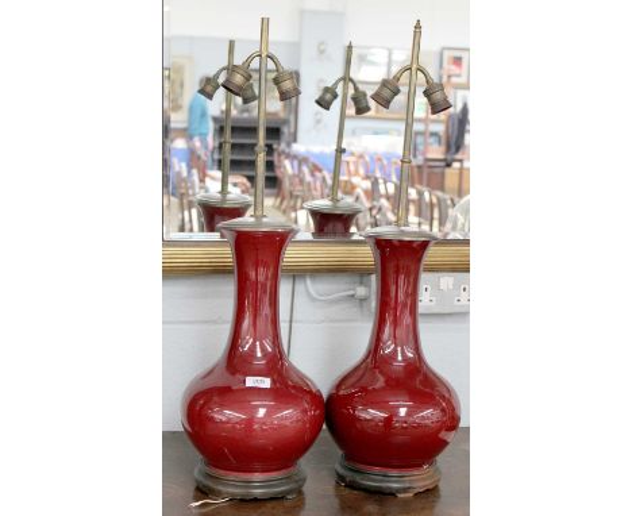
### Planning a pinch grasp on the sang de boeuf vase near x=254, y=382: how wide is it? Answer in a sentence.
For the sang de boeuf vase near x=254, y=382, the width is 0.6 feet.

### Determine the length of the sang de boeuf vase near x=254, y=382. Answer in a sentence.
The longest side of the sang de boeuf vase near x=254, y=382 is approximately 1.4 feet.

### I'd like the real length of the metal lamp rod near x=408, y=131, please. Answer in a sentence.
The length of the metal lamp rod near x=408, y=131 is about 1.1 feet.

